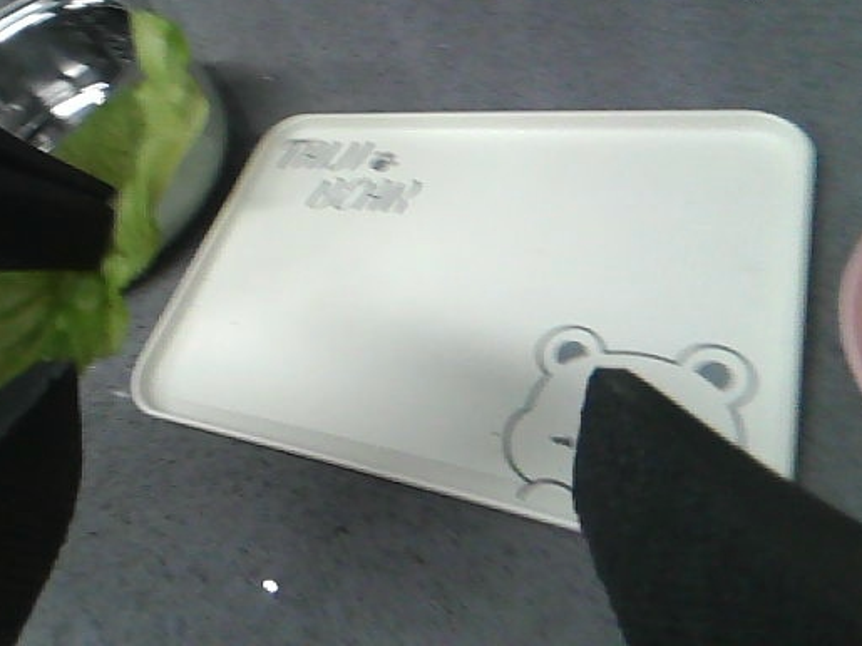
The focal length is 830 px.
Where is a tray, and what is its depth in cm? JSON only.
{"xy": [554, 230], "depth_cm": 49.9}
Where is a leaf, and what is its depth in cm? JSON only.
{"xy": [9, 318], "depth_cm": 25.2}
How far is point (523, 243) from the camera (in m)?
0.50
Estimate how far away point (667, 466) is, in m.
0.09
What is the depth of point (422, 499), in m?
0.42
